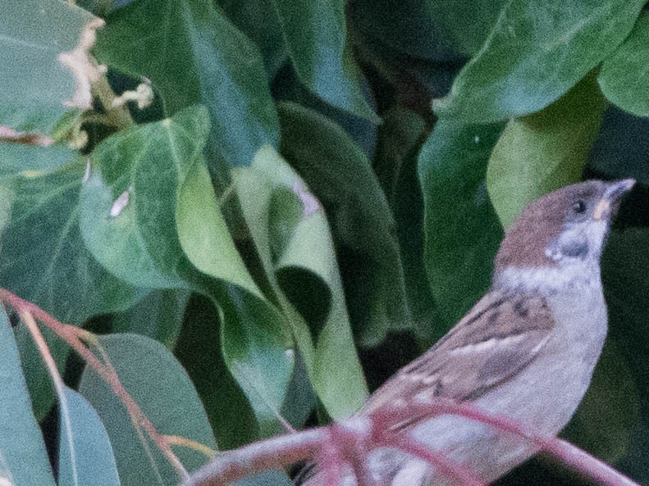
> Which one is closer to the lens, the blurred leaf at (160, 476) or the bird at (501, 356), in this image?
In the comparison between the blurred leaf at (160, 476) and the bird at (501, 356), the closer to the camera is the blurred leaf.
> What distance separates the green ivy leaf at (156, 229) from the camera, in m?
The green ivy leaf at (156, 229) appears at a camera distance of 0.426 metres.
